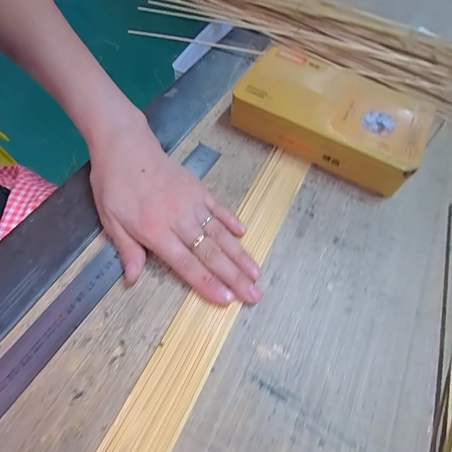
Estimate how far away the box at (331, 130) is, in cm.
29.9
